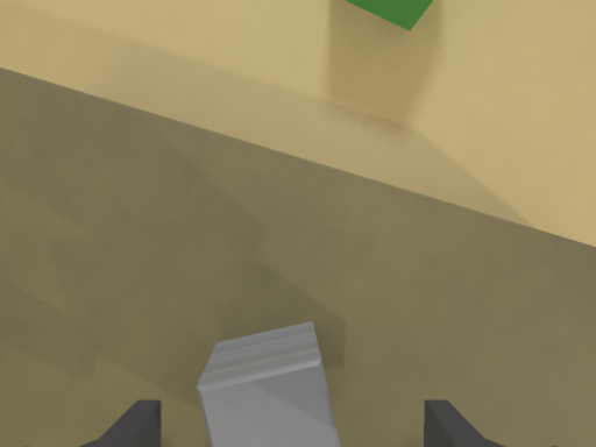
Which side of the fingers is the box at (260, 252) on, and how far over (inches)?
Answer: Should be 0.4 inches left.
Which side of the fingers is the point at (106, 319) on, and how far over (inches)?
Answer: Should be 2.4 inches left.
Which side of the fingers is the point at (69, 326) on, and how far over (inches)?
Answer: Should be 2.9 inches left.
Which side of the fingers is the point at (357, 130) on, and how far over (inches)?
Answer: Should be 1.2 inches right.
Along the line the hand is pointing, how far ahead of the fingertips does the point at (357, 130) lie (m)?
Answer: Roughly 0.072 meters.
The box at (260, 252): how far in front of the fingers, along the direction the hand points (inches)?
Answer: Around 0.6 inches to go.
